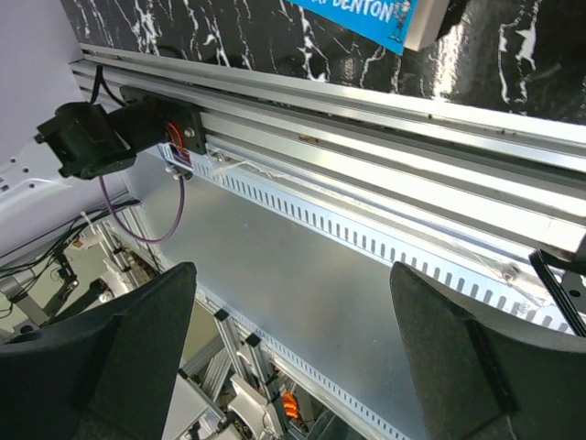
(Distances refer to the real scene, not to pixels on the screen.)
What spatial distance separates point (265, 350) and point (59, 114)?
0.569 meters

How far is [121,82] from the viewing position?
1.853 ft

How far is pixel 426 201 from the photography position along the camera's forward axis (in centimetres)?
29.4

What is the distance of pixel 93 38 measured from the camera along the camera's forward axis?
1.796 feet

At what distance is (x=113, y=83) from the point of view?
589 mm

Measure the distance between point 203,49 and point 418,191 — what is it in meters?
0.273

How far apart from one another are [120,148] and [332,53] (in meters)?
0.304

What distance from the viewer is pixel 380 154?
30.2cm

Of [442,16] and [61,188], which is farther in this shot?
[61,188]

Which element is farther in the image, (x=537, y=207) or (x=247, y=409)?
(x=247, y=409)

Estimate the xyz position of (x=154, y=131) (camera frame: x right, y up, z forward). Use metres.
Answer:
(-0.197, 0.128, 0.494)

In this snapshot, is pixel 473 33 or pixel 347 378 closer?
pixel 473 33

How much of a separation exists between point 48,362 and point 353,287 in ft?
1.256

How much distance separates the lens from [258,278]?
59.4cm

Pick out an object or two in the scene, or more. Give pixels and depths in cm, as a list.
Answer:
- aluminium rail (365, 101): 28.5 cm

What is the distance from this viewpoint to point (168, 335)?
0.118 meters

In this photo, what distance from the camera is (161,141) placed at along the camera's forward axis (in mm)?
516

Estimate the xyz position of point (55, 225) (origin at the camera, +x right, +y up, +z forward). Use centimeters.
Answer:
(-50.4, -0.4, 74.2)
